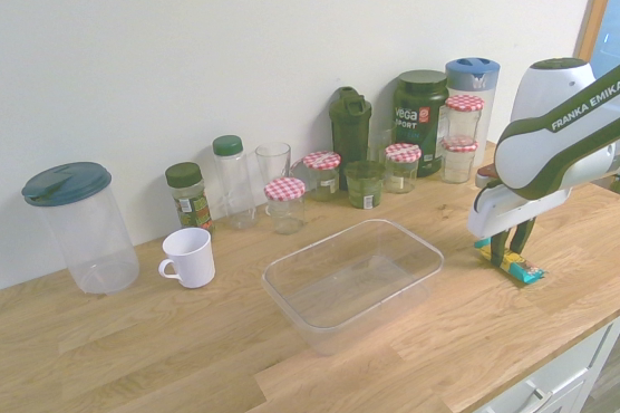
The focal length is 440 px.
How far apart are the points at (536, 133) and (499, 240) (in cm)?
28.3
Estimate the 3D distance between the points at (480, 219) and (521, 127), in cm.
18.6
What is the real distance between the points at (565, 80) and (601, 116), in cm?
15.4
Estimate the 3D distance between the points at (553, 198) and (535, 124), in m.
0.276
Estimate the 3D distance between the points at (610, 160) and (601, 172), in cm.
1.7
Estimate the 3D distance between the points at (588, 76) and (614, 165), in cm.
11.9
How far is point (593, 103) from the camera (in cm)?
42.5
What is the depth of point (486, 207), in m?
0.655
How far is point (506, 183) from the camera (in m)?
0.543
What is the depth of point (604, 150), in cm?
50.6
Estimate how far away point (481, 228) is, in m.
0.674
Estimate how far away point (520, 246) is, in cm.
77.1
